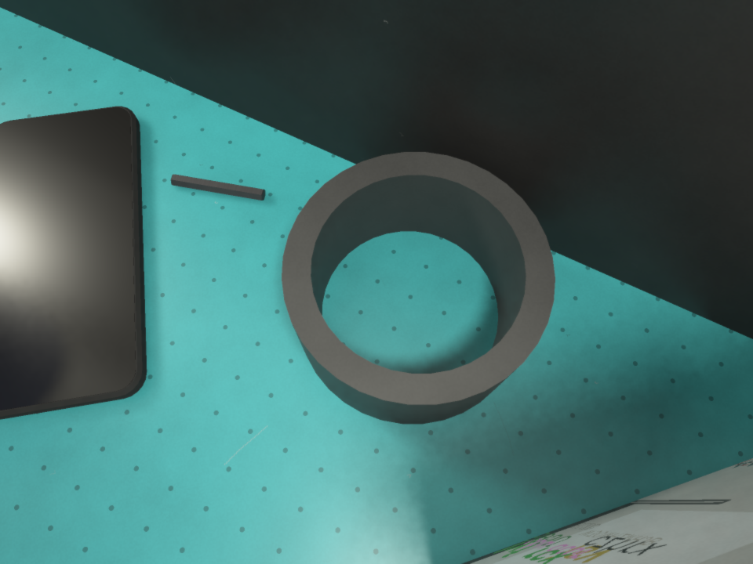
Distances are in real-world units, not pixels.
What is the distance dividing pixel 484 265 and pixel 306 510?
0.124 m

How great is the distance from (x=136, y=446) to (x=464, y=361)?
5.36 inches

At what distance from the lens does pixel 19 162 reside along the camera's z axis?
263 mm

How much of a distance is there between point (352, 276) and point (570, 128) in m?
0.110

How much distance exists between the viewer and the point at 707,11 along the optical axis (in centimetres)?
13.4

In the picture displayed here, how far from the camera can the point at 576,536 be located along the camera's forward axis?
7.31 inches

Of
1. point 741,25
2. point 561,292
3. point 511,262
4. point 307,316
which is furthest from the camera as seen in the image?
point 561,292

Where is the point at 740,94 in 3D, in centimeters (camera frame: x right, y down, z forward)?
(9.4, -4.9, 14.8)

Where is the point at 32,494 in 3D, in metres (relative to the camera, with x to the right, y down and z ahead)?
(-0.132, 0.082, 0.219)

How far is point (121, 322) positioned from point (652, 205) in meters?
0.209

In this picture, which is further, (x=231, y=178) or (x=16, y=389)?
(x=231, y=178)

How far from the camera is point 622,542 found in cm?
15.3

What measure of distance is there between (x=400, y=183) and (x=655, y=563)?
0.486 feet

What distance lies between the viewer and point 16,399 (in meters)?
0.224

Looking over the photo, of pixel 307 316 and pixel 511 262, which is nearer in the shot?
pixel 307 316

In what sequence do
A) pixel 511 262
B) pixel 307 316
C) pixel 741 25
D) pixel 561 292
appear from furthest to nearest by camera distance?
pixel 561 292 → pixel 511 262 → pixel 307 316 → pixel 741 25

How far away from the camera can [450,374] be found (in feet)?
0.617

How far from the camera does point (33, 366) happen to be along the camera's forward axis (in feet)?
0.750

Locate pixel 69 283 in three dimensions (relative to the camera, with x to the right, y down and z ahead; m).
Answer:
(-0.130, 0.001, 0.241)

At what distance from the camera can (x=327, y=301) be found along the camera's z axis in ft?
0.813

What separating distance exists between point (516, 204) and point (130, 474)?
18.0 cm

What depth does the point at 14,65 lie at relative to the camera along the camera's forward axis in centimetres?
29.4

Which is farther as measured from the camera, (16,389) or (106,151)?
(106,151)
